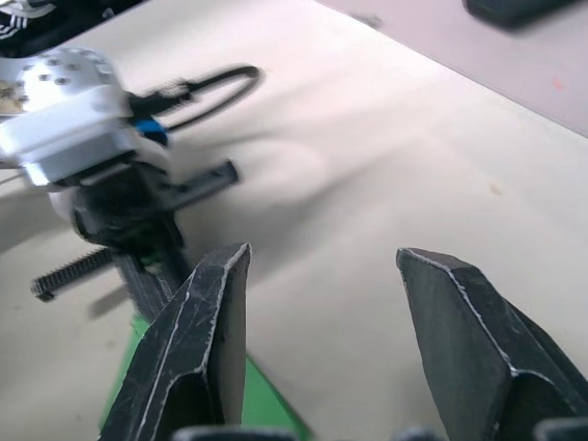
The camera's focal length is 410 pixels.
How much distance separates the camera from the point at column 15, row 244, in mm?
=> 274
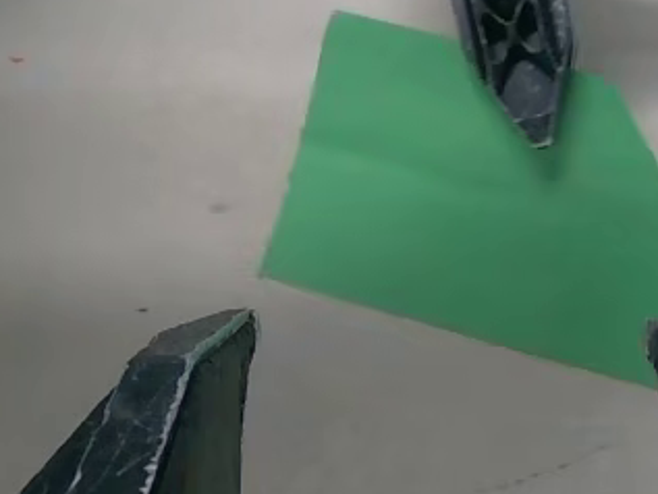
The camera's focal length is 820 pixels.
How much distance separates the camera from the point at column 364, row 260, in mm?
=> 206
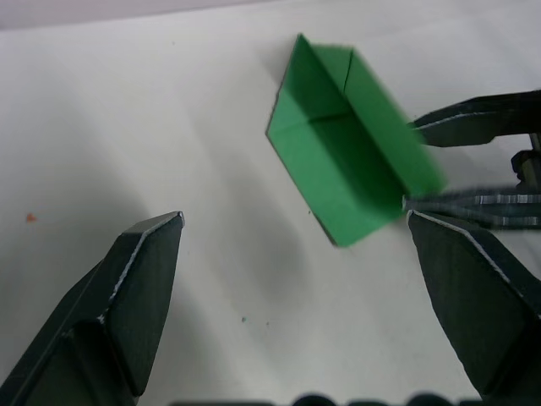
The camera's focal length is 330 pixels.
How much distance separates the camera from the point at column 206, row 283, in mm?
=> 135
